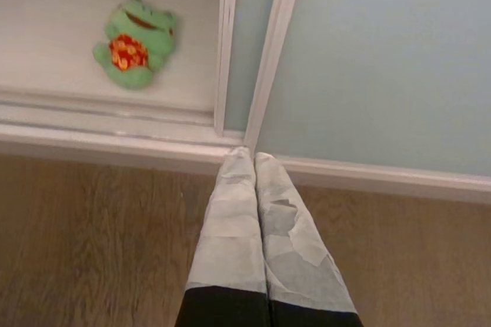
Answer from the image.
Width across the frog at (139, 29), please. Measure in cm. Around 12.7cm.
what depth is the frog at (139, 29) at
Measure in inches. Around 27.0in.
